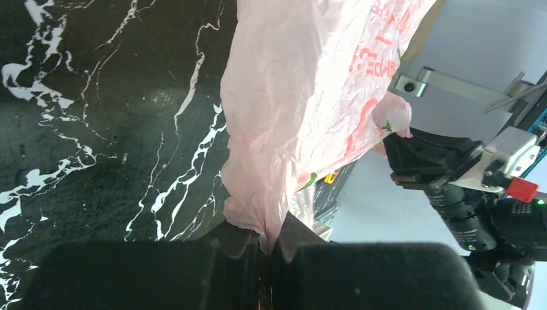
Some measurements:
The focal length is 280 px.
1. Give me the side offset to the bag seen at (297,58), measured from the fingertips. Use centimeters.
Looks like 1.4 centimeters right.
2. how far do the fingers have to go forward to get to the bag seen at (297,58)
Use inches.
The bag seen at (297,58): 0.8 inches.
